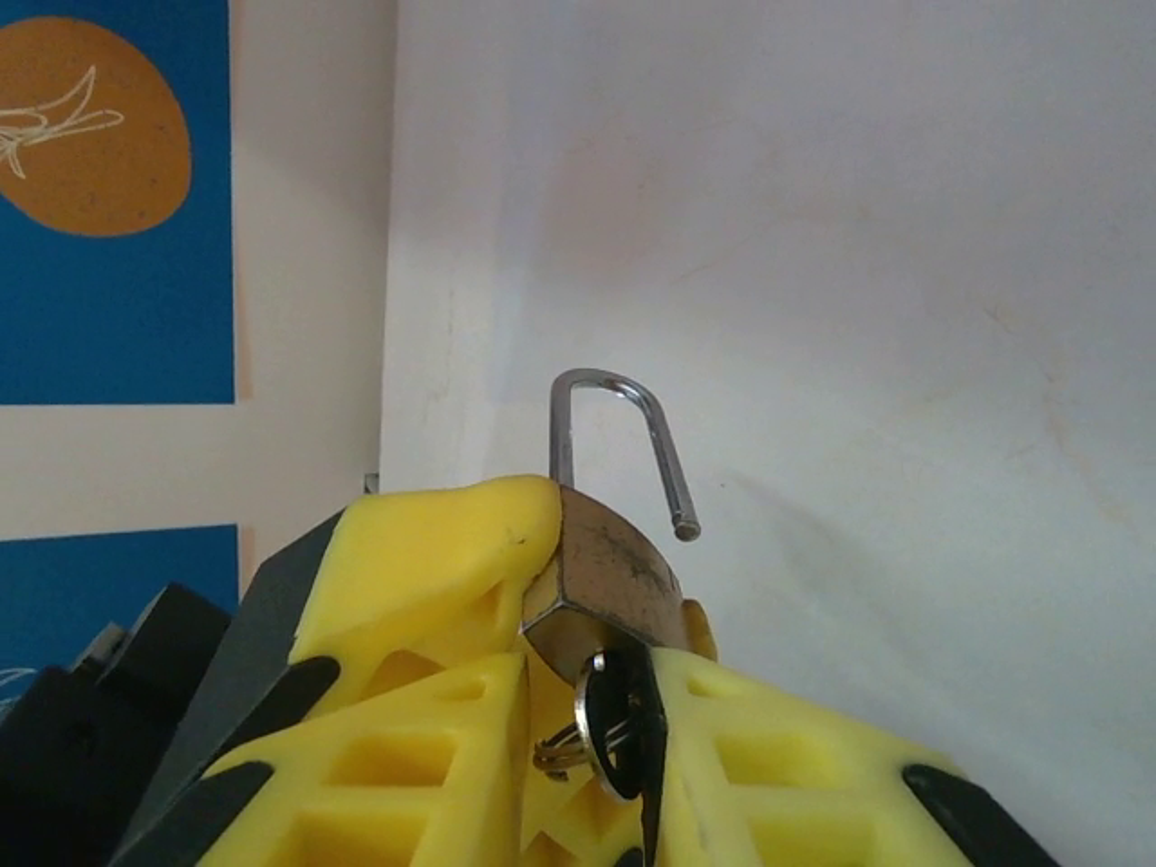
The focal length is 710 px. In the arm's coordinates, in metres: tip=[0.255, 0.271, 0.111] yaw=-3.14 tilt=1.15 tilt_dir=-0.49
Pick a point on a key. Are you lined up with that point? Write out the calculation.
Key: pixel (627, 727)
Going straight down, the gripper lands at: (584, 687)
Offset right in the picture ~ 0.007 m
Offset up in the picture ~ -0.004 m
Picture right, in the arm's axes = (cos(yaw), sin(yaw)) = (cos(-3.14), sin(-3.14)) = (-1.000, -0.002)
Picture up, in the arm's axes = (-sin(yaw), cos(yaw)) = (0.002, -1.000)
Move = offset right * picture right + offset up * picture up = 0.007 * (-1.000, -0.002) + (-0.004) * (0.002, -1.000) = (-0.007, 0.004) m
New position = tip + move = (0.255, 0.271) + (-0.007, 0.004) = (0.248, 0.275) m
Distance to move = sqrt((-0.007)**2 + 0.004**2) = 0.008 m
Lined up (within 0.02 m)? 0.008 < 0.02, so yes
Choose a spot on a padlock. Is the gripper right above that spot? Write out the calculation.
Padlock: pixel (605, 573)
Going straight down, the gripper lands at: (584, 687)
Offset right in the picture ~ 0.000 m
Offset up in the picture ~ 0.014 m
Picture right, in the arm's axes = (cos(yaw), sin(yaw)) = (cos(-3.14), sin(-3.14)) = (-1.000, -0.002)
Picture up, in the arm's axes = (-sin(yaw), cos(yaw)) = (0.002, -1.000)
Move = offset right * picture right + offset up * picture up = 0.000 * (-1.000, -0.002) + 0.014 * (0.002, -1.000) = (0.000, -0.014) m
New position = tip + move = (0.255, 0.271) + (0.000, -0.014) = (0.255, 0.257) m
Distance to move = sqrt(0.000**2 + (-0.014)**2) = 0.014 m
Lined up (within 0.02 m)? 0.014 < 0.02, so yes
